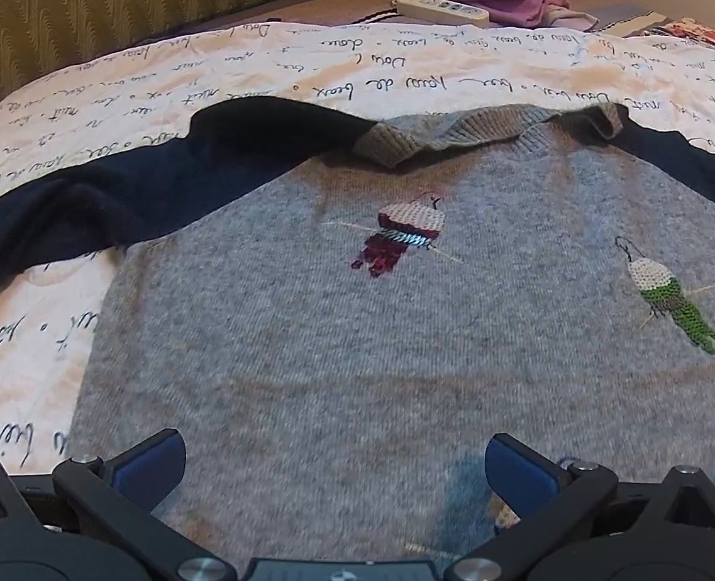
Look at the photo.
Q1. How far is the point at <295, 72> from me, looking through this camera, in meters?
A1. 0.417m

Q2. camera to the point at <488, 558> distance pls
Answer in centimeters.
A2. 6.1cm

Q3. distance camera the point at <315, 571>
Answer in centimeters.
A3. 5.8cm

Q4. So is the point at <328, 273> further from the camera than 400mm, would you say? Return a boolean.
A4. false

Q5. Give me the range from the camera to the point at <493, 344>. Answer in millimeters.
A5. 191mm

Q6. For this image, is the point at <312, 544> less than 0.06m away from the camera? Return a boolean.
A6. false

